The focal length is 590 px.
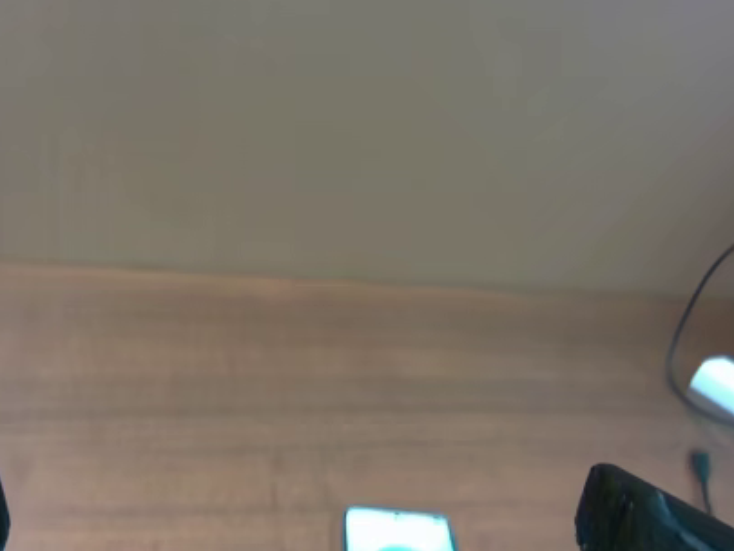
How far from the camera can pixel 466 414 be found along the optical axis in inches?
19.96

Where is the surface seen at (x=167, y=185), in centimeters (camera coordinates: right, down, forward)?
(-20.8, -9.3, 59.3)

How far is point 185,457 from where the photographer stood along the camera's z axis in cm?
39.8

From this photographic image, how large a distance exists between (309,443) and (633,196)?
1.721 ft

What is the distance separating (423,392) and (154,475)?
242 mm

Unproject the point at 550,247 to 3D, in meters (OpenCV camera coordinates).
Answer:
(0.221, -0.034, 0.753)

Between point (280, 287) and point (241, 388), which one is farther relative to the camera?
point (280, 287)

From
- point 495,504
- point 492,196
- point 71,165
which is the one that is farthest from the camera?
point 492,196

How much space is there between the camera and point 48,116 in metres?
0.532

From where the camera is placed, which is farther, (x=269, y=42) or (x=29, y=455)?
(x=269, y=42)

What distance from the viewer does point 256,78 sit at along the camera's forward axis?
567mm

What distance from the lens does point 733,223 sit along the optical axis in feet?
2.650

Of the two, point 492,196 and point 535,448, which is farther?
point 492,196

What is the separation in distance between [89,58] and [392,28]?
0.944 feet

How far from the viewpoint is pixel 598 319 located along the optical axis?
72.0 cm

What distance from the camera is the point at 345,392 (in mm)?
501

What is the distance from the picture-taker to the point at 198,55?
54.3 centimetres

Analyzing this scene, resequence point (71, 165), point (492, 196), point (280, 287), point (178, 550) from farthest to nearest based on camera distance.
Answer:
1. point (492, 196)
2. point (280, 287)
3. point (71, 165)
4. point (178, 550)

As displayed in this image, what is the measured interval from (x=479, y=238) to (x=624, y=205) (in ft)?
0.602

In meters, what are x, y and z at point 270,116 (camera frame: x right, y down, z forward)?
(-0.098, -0.160, 0.588)

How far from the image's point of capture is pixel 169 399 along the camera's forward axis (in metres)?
0.446

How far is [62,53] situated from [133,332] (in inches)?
10.40

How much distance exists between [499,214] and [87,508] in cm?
53.7
